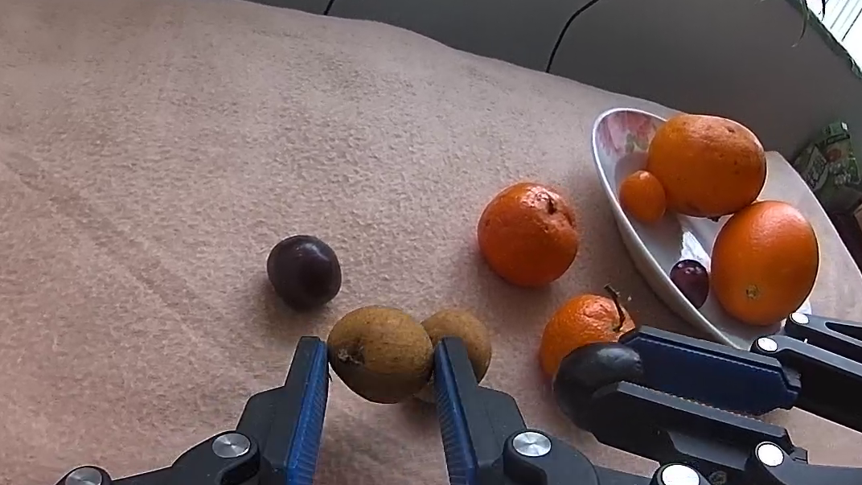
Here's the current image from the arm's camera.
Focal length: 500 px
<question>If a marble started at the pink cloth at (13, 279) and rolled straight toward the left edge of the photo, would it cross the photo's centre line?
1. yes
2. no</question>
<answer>2</answer>
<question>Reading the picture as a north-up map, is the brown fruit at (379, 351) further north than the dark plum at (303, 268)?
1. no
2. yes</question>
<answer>1</answer>
